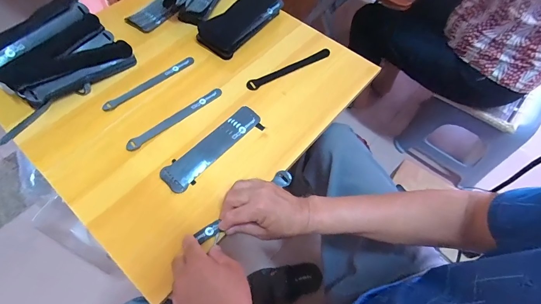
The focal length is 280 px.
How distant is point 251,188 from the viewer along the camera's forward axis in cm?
42.2

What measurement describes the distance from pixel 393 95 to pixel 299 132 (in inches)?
32.65

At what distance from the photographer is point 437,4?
71.2 centimetres

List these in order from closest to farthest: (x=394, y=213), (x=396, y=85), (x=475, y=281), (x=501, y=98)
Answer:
(x=475, y=281), (x=394, y=213), (x=501, y=98), (x=396, y=85)

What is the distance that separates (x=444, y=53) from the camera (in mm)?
728

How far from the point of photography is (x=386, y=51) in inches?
32.07

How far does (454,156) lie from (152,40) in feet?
3.17

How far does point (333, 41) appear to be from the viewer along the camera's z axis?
627mm

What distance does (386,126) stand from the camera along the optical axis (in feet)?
4.29

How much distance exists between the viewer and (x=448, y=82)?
751mm

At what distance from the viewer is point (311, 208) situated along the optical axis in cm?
42.1

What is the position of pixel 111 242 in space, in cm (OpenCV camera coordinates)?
(-23.2, 13.2, 41.7)

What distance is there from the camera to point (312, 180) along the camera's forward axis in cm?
61.3

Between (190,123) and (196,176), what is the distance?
0.11 m

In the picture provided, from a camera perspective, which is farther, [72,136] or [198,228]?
[72,136]

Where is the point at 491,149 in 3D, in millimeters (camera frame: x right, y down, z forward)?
(671, -8, 866)

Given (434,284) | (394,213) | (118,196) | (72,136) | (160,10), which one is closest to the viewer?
(434,284)

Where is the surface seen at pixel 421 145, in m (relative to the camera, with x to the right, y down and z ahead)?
(0.535, -0.021, 1.012)

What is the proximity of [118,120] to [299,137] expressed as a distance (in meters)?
0.34

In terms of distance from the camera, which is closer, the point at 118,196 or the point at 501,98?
the point at 118,196

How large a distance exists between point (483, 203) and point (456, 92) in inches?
20.45

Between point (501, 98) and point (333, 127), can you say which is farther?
point (501, 98)

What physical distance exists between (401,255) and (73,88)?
2.197 feet
